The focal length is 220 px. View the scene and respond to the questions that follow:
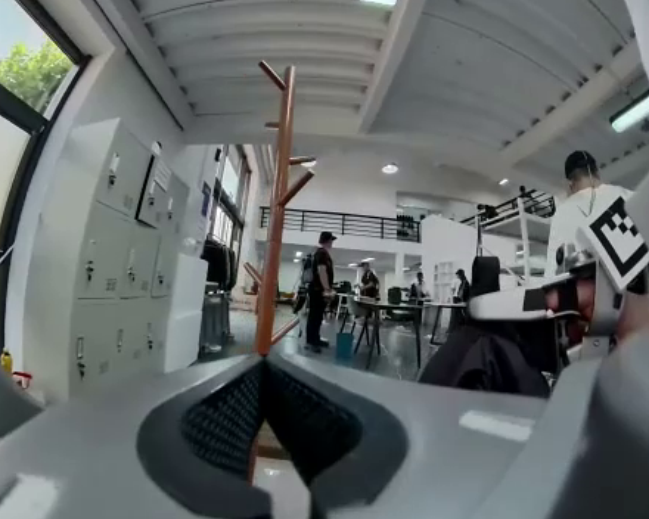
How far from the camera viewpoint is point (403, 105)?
6.440ft

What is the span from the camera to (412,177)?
19.029 ft

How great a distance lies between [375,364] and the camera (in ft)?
8.72

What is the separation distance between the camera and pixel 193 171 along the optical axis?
7.522 feet

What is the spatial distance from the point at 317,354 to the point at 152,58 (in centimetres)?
355.0

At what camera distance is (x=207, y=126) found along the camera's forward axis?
76.07 inches

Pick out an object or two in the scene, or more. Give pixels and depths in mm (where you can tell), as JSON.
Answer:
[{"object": "tall pole", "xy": [278, 211], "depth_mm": 428}, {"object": "backpack", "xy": [502, 353]}]

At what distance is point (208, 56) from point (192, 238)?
1.64 m

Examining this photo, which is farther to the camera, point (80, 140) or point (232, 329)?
point (232, 329)

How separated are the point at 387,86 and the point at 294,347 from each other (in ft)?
10.23

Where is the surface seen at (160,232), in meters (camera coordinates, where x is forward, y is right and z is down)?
(1.154, -1.032, -0.170)

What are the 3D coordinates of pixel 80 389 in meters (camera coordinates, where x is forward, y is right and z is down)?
(0.540, -1.039, 0.637)

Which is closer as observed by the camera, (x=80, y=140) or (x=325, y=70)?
(x=80, y=140)

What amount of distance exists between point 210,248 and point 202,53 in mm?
2536

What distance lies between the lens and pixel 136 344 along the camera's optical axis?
990 mm

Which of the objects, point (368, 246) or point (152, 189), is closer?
point (152, 189)

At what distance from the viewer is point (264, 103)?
1888mm

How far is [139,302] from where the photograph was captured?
100.7 centimetres
